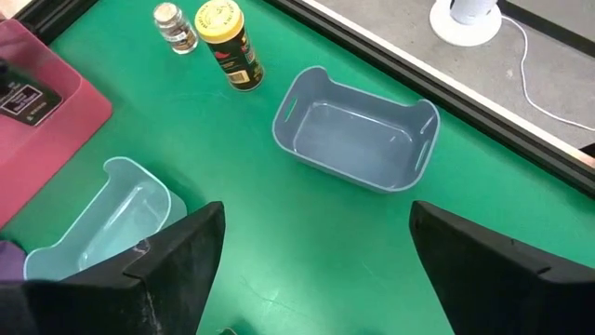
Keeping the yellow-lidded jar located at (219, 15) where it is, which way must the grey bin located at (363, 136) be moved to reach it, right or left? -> left
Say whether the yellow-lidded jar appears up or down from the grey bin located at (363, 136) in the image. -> up
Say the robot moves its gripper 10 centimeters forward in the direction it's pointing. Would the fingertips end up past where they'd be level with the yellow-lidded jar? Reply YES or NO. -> NO
